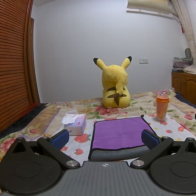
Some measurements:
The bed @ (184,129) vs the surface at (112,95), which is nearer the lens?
bed @ (184,129)
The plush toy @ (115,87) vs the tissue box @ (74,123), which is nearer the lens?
tissue box
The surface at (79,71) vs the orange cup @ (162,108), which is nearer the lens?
orange cup @ (162,108)
